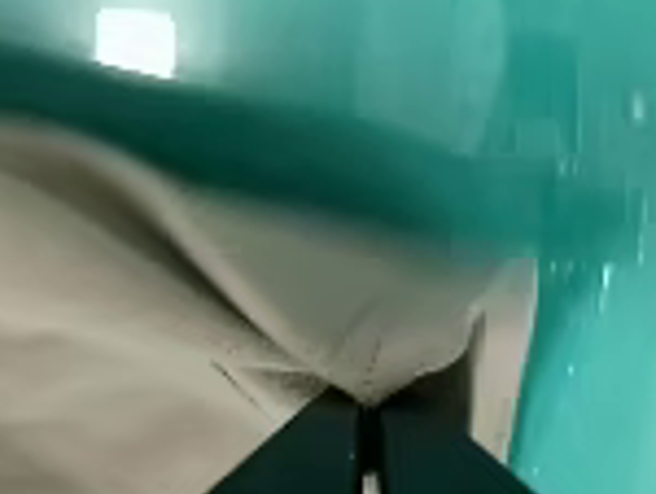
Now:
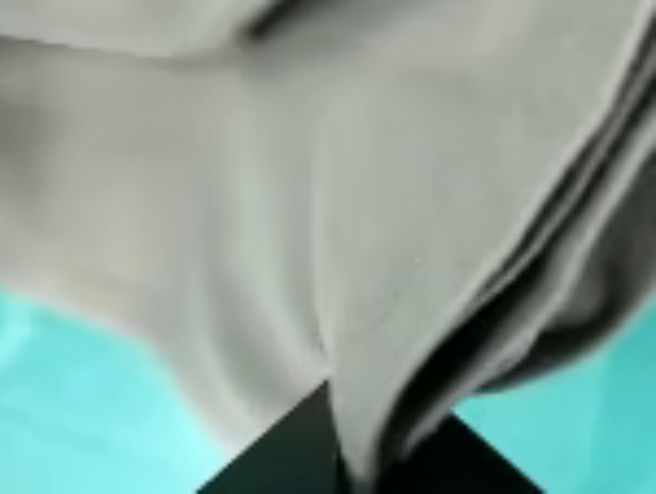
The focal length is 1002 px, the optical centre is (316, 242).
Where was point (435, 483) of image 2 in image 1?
on the gripper
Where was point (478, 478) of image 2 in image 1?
on the gripper
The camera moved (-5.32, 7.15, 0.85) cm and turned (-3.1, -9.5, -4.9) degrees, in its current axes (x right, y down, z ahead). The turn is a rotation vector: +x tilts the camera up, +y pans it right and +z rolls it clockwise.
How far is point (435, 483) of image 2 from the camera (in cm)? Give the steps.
In image 1: it moves with the camera, so can't triangulate
Depth ≈ 12.2 cm
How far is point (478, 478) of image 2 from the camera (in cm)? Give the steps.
In image 1: it moves with the camera, so can't triangulate
Depth ≈ 12.2 cm
